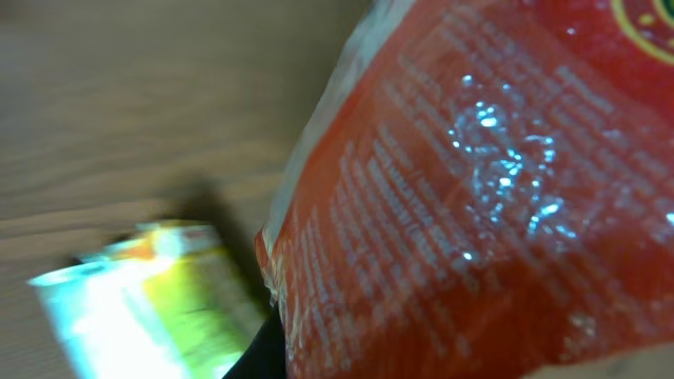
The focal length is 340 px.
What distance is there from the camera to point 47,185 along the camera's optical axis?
9.92 inches

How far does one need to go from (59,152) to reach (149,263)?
14.4 centimetres

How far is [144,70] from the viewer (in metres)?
0.262

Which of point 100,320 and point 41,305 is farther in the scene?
point 41,305

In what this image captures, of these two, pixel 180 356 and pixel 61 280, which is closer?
pixel 180 356

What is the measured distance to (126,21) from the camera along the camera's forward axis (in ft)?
0.878

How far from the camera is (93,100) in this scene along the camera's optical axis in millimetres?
260

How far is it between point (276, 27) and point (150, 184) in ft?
0.501

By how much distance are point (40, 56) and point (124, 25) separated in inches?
2.74

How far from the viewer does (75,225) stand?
24.8cm

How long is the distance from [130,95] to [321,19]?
0.158 metres

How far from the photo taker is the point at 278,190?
24.6cm

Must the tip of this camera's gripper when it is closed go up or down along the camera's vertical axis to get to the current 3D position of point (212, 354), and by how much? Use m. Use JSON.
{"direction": "down", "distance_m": 0.053}

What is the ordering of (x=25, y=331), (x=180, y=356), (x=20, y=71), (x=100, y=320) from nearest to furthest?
(x=180, y=356)
(x=100, y=320)
(x=25, y=331)
(x=20, y=71)

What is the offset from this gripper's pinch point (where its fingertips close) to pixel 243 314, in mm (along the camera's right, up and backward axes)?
(-55, -43, -115)

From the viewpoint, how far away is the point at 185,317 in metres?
0.181

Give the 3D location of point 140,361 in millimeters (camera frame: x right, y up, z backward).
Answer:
(-121, -109, -211)

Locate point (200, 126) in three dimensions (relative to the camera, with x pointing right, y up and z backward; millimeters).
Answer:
(-100, 46, -255)

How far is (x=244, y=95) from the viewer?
0.845 ft

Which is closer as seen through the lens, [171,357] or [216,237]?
[171,357]

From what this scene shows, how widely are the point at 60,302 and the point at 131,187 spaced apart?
0.280 feet

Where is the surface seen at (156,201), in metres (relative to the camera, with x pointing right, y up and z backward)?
(-0.130, -0.010, -0.249)

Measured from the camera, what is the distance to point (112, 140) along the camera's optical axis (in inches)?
10.05

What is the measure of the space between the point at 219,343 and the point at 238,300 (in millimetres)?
37

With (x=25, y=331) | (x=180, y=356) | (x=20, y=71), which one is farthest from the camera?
(x=20, y=71)

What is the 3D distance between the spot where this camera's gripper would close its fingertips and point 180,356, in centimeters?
12.9
